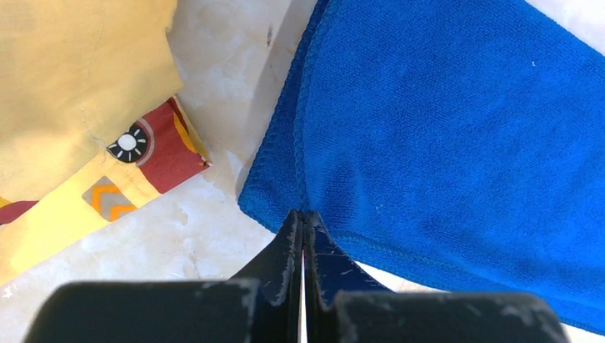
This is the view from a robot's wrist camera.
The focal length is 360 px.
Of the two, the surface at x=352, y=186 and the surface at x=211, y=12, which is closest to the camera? the surface at x=211, y=12
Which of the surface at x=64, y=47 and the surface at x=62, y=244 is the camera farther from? the surface at x=62, y=244
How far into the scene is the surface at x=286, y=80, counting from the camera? roughly 164 mm
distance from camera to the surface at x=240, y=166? roughly 175 mm
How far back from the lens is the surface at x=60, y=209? roughly 157 mm
